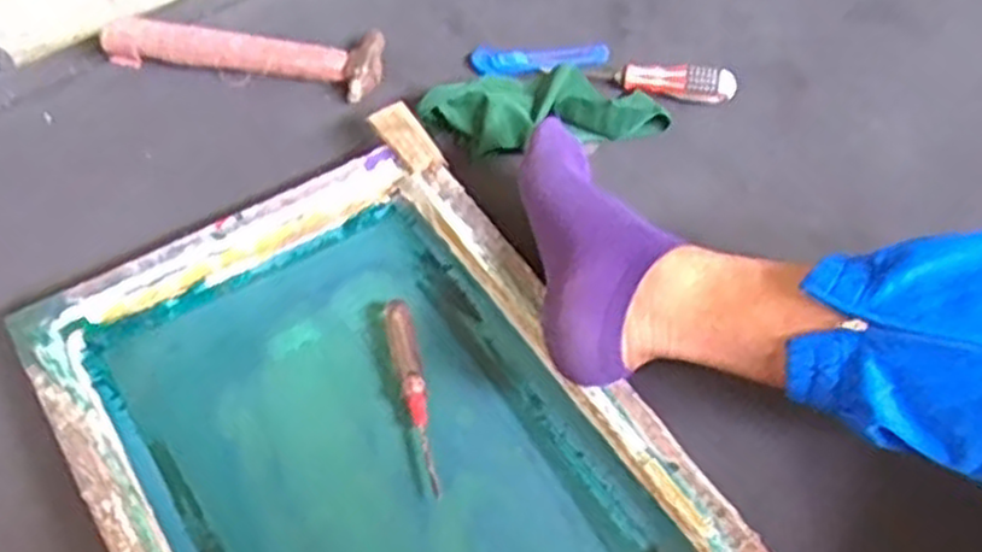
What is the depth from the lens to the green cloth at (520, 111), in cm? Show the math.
Edges: (427, 125), (647, 95)
Real size across the line of sight ≈ 20.9 cm
Apparent size = √((647 - 427)² + (125 - 95)²) = 222 px
Focal length ≈ 900 px
Distance from the camera = focal length · real size / apparent size = 900 · 20.9 / 222 = 84.7 cm
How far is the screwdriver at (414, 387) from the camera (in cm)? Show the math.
Edges: (392, 299), (435, 498)
Real size across the line of sight ≈ 15.3 cm
Apparent size = √((435 - 392)² + (498 - 299)²) = 204 px
Distance from the camera = focal length · real size / apparent size = 900 · 15.3 / 204 = 67.5 cm
